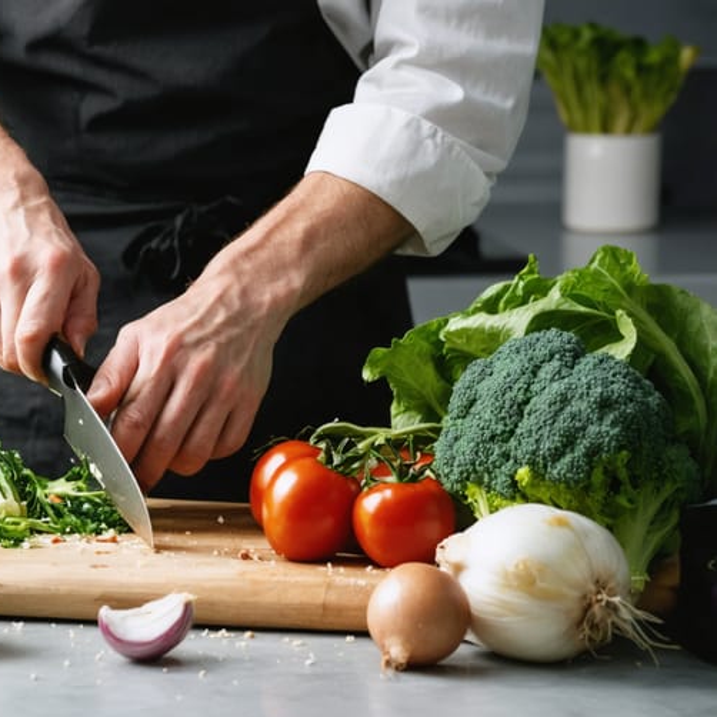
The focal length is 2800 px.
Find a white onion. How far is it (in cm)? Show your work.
Location: (544, 584)
Endpoints: (439, 547), (653, 619)
Size in the image = sqrt((653 - 439)**2 + (619 - 547)**2) = 226 px
Real size ~ 12.4 cm
Distance = focal length * real size / size in the image = 2800 * 12.4 / 226 = 153.6 cm
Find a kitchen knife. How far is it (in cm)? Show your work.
Location: (94, 436)
Endpoints: (49, 343), (152, 547)
Size in the image = sqrt((152 - 49)**2 + (547 - 343)**2) = 229 px
Real size ~ 14.0 cm
Distance = focal length * real size / size in the image = 2800 * 14.0 / 229 = 171.2 cm
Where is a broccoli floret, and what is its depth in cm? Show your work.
Location: (567, 443)
Endpoints: (453, 389), (693, 500)
Size in the image = sqrt((693 - 453)**2 + (500 - 389)**2) = 264 px
Real size ~ 15.4 cm
Distance = focal length * real size / size in the image = 2800 * 15.4 / 264 = 163.3 cm
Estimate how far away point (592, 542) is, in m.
1.540
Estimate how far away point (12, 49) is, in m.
2.061
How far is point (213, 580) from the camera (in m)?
1.640
